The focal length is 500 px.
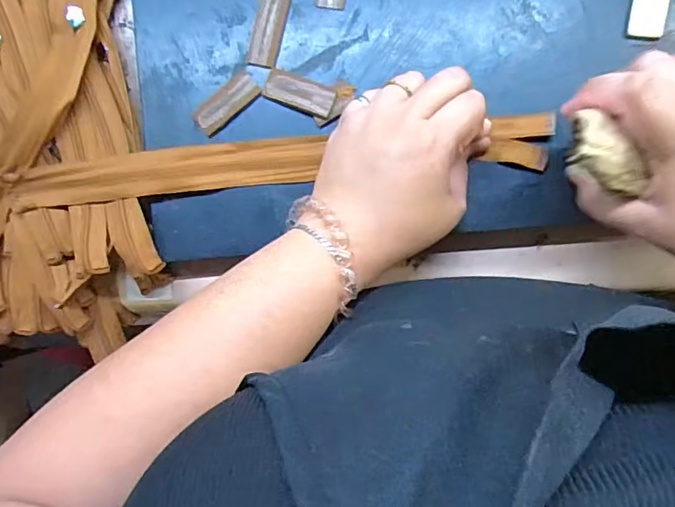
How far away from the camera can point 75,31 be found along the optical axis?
0.355 metres

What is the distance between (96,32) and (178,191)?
0.454 ft

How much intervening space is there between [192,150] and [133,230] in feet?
0.226

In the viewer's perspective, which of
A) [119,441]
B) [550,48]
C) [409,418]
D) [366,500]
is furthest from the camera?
[550,48]

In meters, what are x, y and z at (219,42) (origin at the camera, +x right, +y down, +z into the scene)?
(-0.083, -0.148, 0.344)

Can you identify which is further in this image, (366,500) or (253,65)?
(253,65)

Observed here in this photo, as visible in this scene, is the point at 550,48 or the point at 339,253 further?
the point at 550,48

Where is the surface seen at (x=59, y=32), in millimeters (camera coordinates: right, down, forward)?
(-205, -162, 356)

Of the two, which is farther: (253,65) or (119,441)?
(253,65)

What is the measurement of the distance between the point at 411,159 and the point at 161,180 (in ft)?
0.582

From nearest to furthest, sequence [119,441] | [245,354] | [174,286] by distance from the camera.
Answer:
[119,441] < [245,354] < [174,286]

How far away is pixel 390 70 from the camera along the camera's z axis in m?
0.336

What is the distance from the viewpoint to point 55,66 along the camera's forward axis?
1.175 feet

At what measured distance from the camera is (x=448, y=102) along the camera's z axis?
28.6 cm

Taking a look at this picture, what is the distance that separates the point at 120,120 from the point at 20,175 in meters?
0.082

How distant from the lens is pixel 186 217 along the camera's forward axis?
34.5 cm

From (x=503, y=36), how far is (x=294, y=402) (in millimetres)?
278

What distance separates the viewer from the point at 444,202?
0.294m

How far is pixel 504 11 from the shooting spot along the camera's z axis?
1.079ft

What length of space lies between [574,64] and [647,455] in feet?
0.843

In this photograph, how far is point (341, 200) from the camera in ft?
0.958

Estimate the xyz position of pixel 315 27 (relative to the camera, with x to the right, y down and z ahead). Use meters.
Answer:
(-0.015, -0.155, 0.339)

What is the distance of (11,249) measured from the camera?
14.35 inches
